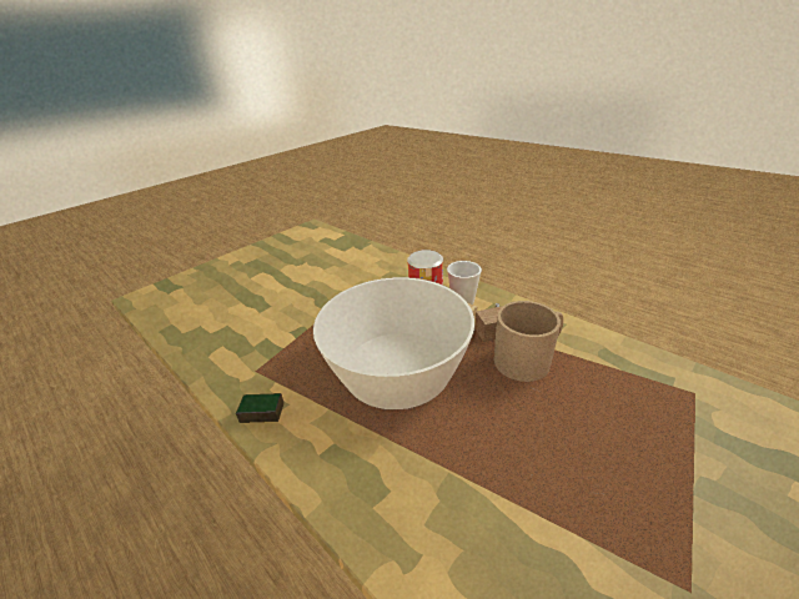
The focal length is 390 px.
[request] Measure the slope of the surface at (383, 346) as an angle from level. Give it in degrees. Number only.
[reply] 0
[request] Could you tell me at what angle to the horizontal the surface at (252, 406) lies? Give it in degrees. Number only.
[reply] 2
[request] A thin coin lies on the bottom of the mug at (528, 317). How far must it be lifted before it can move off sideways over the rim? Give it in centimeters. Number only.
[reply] 9.0
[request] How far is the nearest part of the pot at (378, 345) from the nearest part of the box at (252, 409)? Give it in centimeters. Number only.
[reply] 8.6
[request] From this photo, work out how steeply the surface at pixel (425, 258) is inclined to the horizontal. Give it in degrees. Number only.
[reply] 1
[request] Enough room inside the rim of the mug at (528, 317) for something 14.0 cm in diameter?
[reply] no
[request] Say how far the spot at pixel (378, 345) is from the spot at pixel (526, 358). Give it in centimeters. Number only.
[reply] 25.7
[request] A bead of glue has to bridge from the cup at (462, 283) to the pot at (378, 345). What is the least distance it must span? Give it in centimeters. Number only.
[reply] 7.9
